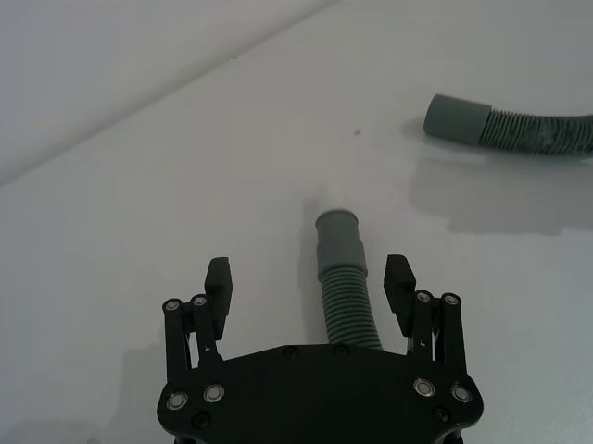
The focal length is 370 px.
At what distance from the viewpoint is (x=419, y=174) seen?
0.252m

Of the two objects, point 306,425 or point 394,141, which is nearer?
point 306,425

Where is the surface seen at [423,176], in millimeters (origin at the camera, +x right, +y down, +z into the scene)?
(88, -33, 250)

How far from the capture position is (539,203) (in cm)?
24.0

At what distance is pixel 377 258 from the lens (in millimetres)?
211

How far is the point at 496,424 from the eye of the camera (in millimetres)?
159

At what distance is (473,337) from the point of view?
7.13 inches

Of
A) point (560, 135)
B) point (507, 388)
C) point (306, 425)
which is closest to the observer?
point (306, 425)

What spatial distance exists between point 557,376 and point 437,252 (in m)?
0.081

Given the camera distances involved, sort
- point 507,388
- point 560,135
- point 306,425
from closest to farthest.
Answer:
point 306,425 → point 507,388 → point 560,135

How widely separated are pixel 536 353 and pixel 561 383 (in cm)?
1.5

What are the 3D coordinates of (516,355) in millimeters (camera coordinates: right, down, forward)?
(109, 65, 177)

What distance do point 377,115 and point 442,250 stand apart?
0.424 ft

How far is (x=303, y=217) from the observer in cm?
23.5

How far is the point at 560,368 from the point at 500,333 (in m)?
0.030

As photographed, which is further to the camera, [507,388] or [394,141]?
[394,141]

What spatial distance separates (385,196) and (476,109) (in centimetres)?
9.2

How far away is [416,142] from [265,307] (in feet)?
0.548

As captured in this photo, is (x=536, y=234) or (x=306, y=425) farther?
(x=536, y=234)

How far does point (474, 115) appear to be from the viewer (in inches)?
9.87

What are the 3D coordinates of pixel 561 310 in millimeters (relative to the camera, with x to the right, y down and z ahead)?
(143, 47, 194)

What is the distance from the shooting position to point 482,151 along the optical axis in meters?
0.268

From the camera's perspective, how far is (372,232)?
0.727 ft
